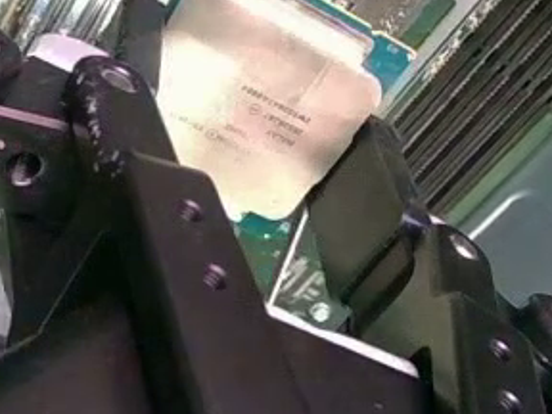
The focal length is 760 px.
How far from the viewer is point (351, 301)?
131 millimetres

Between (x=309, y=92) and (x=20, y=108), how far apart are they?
0.060 metres

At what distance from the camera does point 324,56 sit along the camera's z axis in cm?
13.9

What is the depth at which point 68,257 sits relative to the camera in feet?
0.312

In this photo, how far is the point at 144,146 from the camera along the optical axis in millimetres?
98

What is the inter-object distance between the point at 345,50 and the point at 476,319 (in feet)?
0.194

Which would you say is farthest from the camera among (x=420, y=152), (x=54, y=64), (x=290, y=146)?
(x=420, y=152)

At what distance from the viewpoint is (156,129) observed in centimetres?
10.4

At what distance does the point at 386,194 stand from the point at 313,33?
0.032 metres

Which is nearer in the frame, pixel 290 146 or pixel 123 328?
pixel 123 328

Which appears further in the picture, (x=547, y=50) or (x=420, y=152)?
(x=420, y=152)

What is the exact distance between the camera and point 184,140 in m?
0.148

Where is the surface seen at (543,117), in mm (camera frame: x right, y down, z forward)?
(88, -30, 258)

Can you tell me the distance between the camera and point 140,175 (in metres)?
0.086

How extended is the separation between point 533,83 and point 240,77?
14.3 centimetres

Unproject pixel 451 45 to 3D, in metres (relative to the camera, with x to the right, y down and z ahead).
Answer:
(0.055, -0.051, 0.240)

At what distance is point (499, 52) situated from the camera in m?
0.243

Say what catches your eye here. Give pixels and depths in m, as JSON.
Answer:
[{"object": "chip", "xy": [261, 110], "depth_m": 0.145}]
